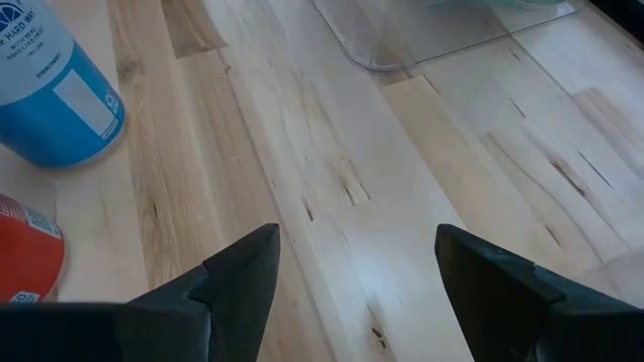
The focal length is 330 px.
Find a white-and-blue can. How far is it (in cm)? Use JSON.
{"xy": [50, 92], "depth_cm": 16.0}
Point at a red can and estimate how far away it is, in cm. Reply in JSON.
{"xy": [20, 262], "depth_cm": 14.7}
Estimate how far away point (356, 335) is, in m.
0.163
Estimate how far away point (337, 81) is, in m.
0.243
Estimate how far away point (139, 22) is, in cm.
27.0
